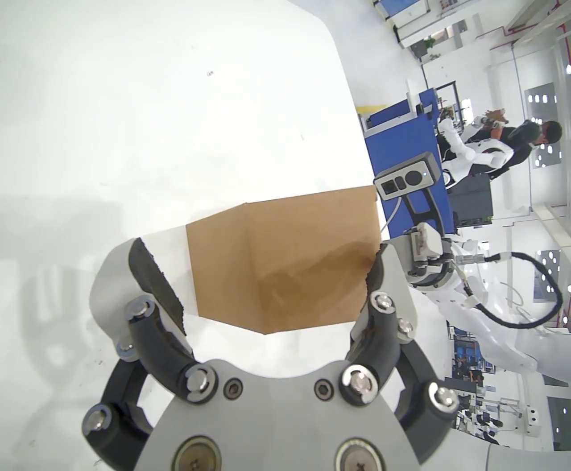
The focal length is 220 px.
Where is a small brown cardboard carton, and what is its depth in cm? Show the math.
Location: (288, 264)
Opposite edges: (279, 199), (298, 328)
Span in the image = sqrt((298 - 279)^2 + (328 - 199)^2) = 130 px
Actual span: about 7.4 cm
Depth = focal length * actual span / span in the image = 220 * 7.4 / 130 = 12.5 cm
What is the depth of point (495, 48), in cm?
405.1
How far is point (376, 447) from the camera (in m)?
0.046
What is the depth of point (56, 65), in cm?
12.2
